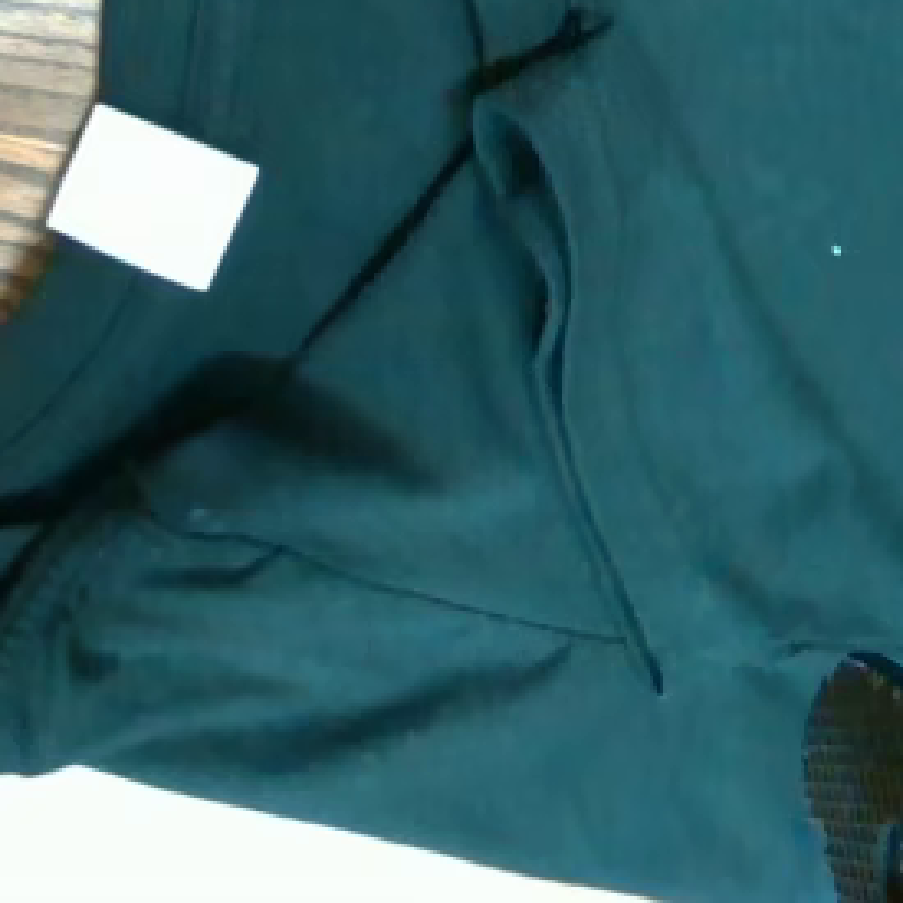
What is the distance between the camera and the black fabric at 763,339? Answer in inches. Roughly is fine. ~9 inches
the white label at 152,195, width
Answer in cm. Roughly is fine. ~3 centimetres
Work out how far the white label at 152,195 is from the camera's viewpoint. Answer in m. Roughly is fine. ~0.22 metres
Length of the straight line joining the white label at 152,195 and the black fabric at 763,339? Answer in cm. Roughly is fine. ~14 centimetres
